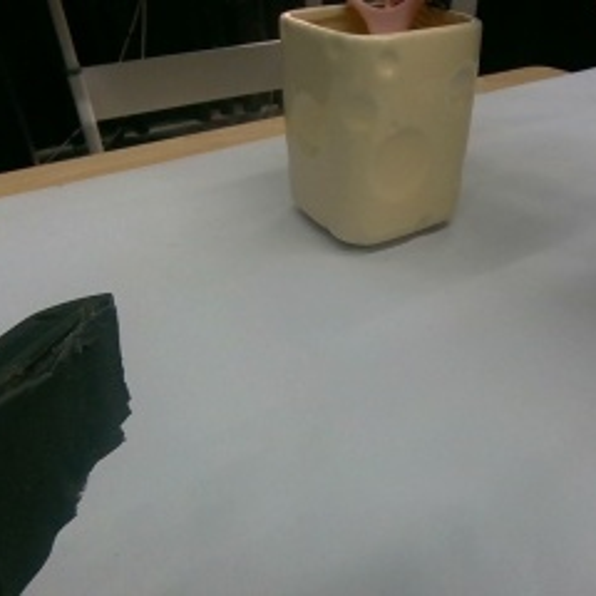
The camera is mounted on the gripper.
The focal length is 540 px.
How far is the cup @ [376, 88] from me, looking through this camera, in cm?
roughly 24.4cm

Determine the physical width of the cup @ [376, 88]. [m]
roughly 0.097m

